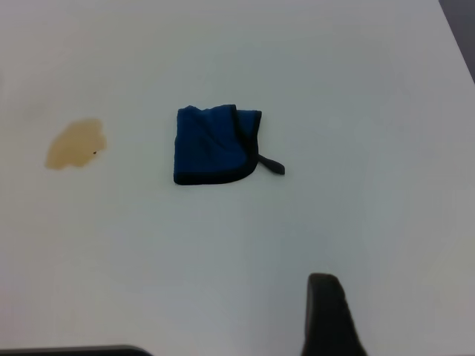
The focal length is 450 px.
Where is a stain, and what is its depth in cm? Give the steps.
Position in the image: (76, 146)
Endpoints: (53, 168), (101, 123)
Size in the image = sqrt((101 - 53)**2 + (168 - 123)**2) = 66 px
Real size ~ 8.7 cm
Distance = focal length * real size / size in the image = 450 * 8.7 / 66 = 59.3 cm
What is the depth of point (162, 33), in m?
0.719
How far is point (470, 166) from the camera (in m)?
0.547
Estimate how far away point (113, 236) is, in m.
0.518
